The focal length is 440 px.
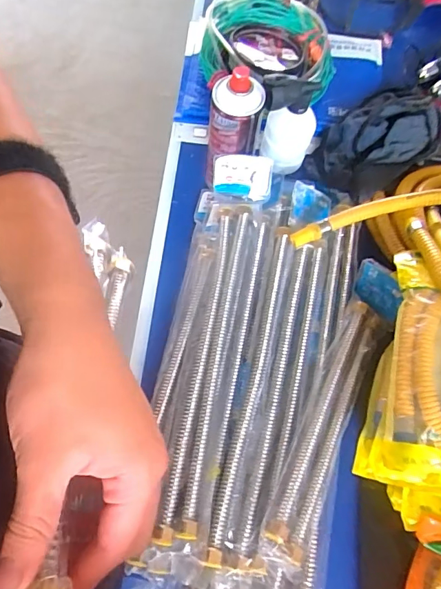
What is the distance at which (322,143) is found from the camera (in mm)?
685

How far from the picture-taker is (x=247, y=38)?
0.718 meters

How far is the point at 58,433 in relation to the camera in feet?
0.633

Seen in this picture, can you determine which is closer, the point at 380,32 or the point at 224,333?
the point at 224,333

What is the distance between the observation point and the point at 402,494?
48.0cm

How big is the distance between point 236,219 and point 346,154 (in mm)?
203

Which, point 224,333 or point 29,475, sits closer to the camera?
point 29,475

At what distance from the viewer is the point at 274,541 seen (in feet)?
1.378

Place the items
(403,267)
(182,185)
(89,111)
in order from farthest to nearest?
1. (89,111)
2. (182,185)
3. (403,267)

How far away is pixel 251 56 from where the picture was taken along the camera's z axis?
2.325 feet

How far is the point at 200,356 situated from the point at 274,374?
0.302 feet

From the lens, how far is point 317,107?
713mm

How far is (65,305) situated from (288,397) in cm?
35.9

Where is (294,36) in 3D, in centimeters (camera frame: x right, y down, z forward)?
(12.0, -42.0, 72.7)

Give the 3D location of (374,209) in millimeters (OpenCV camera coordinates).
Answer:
(197, -109, 568)

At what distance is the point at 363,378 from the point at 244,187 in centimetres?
28.7

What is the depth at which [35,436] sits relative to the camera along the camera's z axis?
0.192 meters

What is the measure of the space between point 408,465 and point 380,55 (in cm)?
68.7

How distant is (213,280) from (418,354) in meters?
0.247

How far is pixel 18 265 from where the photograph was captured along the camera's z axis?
0.718 feet

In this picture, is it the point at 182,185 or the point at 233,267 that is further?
the point at 182,185

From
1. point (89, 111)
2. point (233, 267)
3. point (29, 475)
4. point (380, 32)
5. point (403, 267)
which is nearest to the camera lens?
point (29, 475)

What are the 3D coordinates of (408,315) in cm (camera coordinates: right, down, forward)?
(20.1, 2.3, 47.4)
